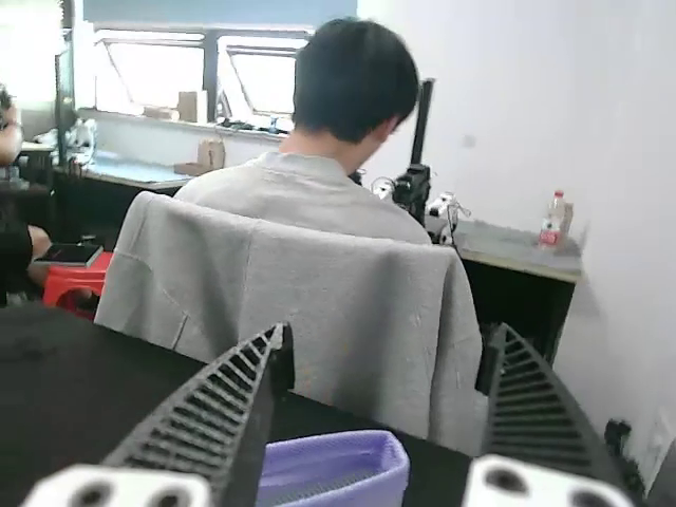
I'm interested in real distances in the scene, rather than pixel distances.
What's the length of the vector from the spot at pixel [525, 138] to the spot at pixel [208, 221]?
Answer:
157.7cm
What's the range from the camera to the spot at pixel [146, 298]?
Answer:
69.9cm
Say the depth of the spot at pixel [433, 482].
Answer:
47.3cm
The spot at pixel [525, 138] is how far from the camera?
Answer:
187.1cm
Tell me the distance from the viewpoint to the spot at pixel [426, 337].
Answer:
57.9cm
